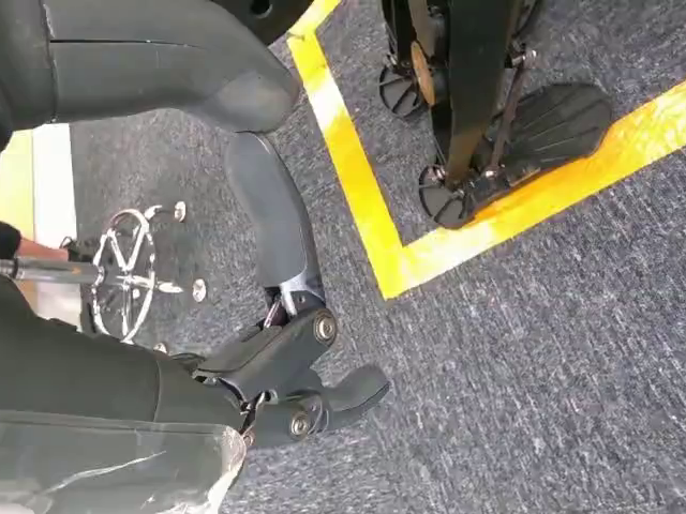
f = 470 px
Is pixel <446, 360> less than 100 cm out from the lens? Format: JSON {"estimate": true}
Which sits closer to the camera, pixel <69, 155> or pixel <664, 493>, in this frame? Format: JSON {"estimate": "pixel <664, 493>"}
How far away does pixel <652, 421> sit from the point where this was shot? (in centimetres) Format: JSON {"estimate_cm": 50.3}
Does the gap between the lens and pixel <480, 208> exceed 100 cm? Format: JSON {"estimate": false}
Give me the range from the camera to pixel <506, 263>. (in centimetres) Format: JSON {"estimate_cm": 60.7}
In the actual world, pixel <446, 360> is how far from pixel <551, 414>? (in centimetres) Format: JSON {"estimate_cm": 13.8}
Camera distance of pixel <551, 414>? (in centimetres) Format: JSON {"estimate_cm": 55.8}
